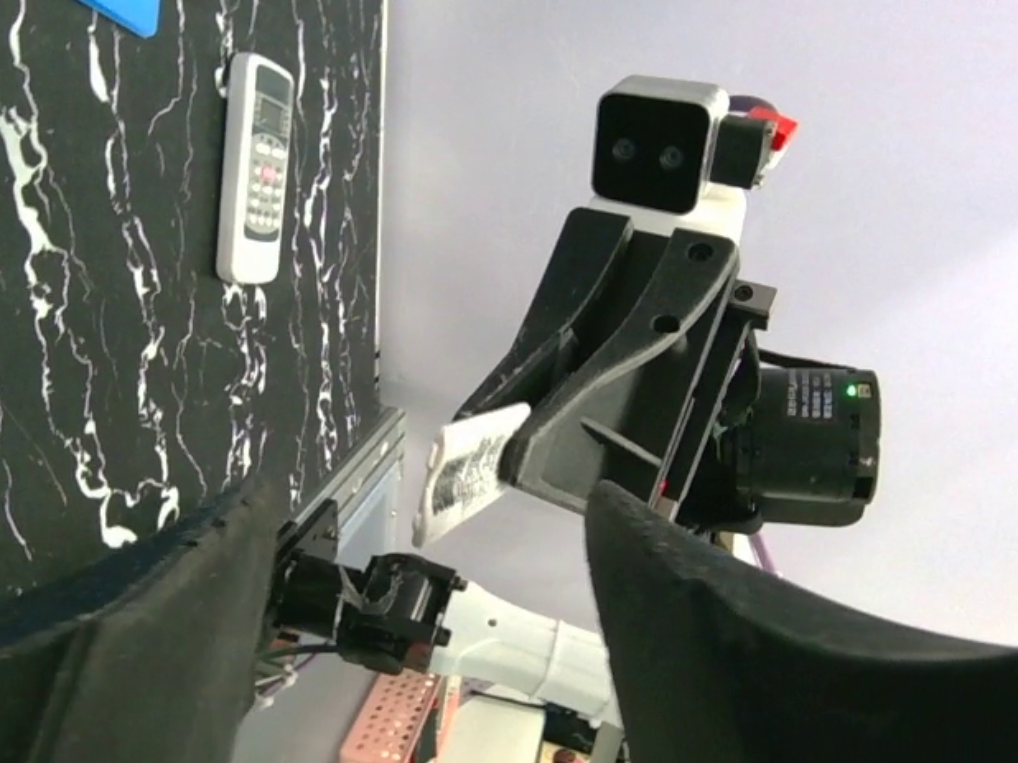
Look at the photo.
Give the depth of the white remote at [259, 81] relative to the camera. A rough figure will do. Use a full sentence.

The white remote at [259, 81] has a depth from the camera of 42 centimetres.

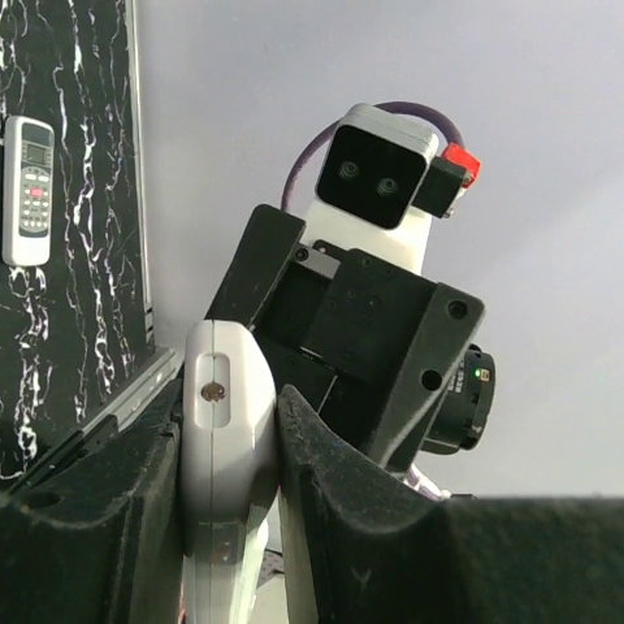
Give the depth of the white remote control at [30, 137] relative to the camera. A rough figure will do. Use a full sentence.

The white remote control at [30, 137] has a depth from the camera of 51 centimetres.

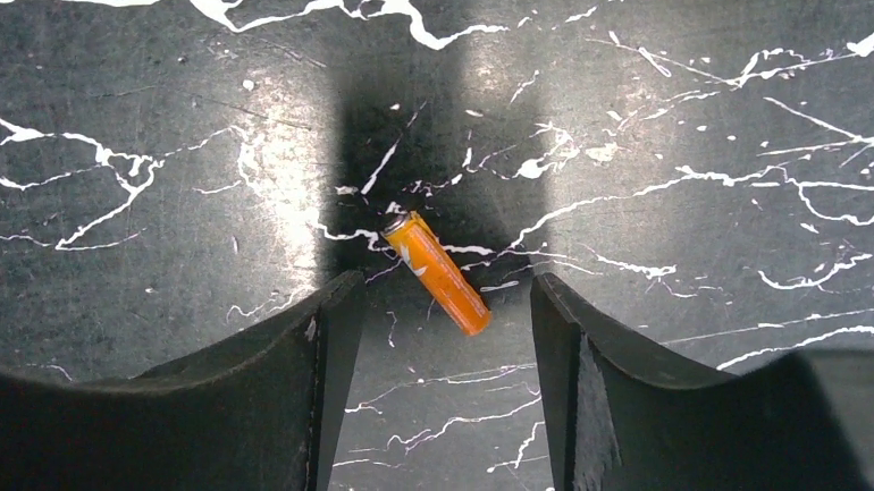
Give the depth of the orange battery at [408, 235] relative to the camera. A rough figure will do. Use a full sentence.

The orange battery at [408, 235] has a depth from the camera of 14 centimetres.

